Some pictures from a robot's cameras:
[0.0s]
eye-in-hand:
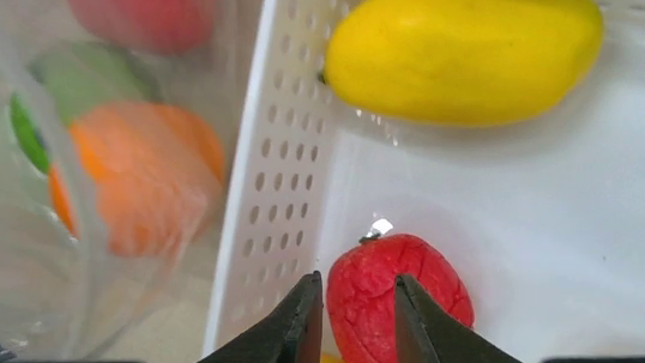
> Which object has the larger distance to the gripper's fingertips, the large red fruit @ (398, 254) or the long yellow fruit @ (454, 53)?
The long yellow fruit.
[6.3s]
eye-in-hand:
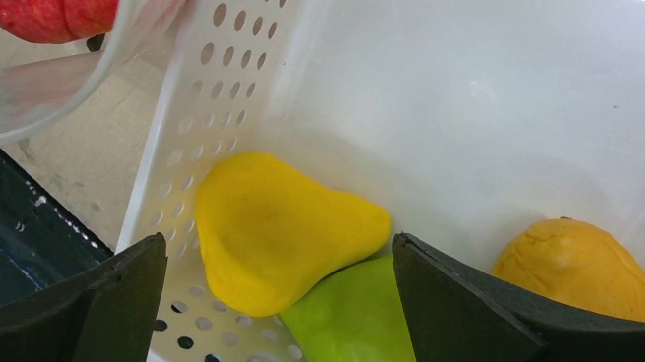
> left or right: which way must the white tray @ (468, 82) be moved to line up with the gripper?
Left.
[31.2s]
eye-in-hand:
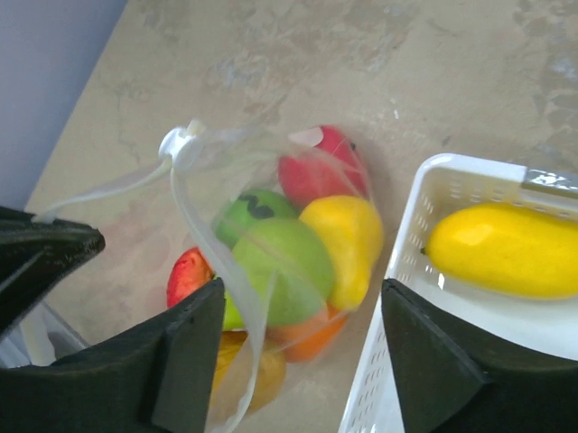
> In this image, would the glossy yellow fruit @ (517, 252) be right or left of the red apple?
Right.
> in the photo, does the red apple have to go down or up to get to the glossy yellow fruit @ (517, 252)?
Down.
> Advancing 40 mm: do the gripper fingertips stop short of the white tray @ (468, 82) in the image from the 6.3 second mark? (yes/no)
Yes.
